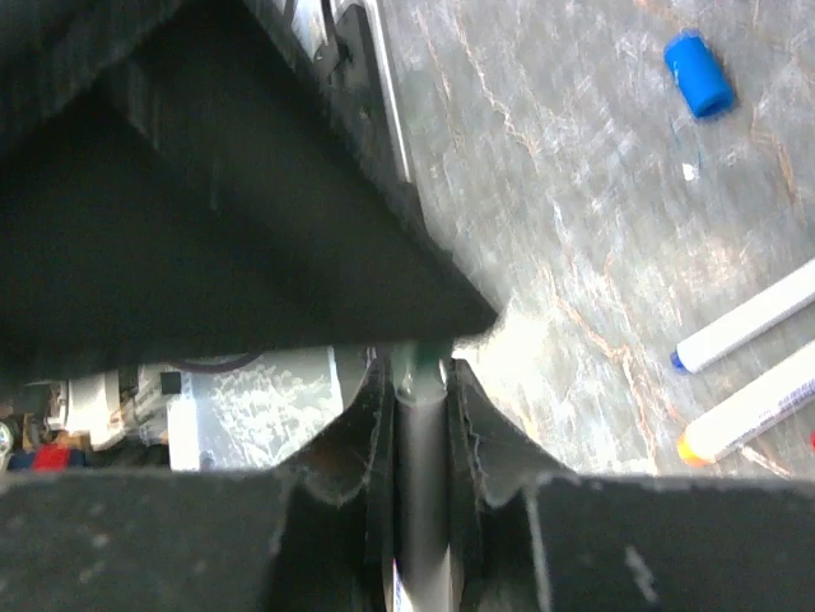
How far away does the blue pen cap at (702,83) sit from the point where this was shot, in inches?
8.0 inches

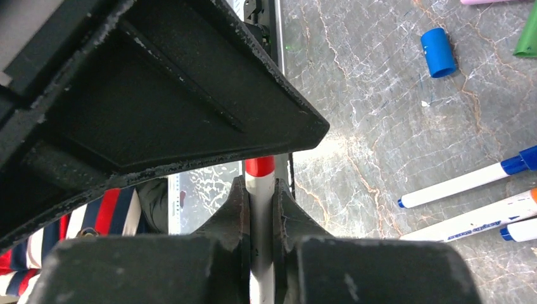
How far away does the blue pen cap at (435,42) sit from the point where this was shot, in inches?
7.3 inches

